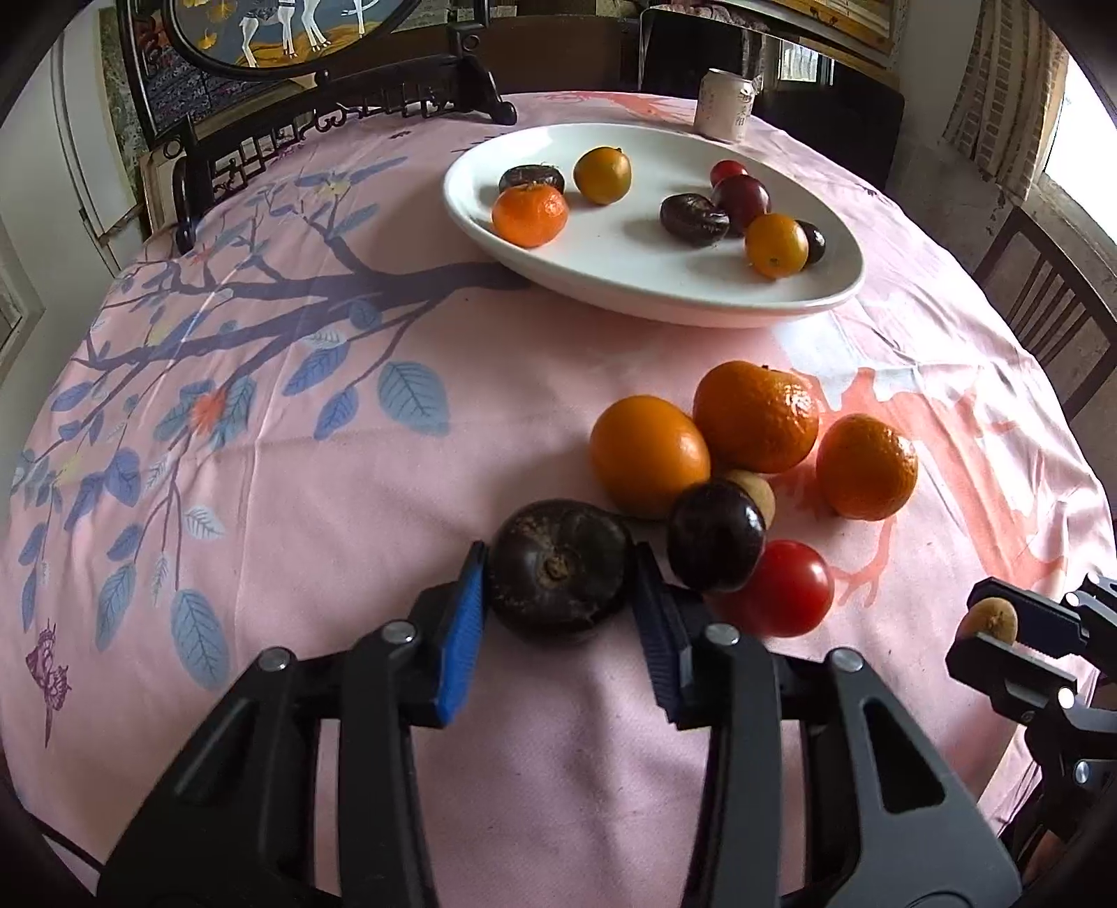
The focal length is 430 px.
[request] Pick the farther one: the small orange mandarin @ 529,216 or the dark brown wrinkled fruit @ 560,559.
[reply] the small orange mandarin
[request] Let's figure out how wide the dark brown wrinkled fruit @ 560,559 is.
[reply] about 3.7 cm
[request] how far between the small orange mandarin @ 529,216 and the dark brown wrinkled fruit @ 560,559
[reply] about 16.3 cm
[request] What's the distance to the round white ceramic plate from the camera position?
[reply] about 20.7 cm
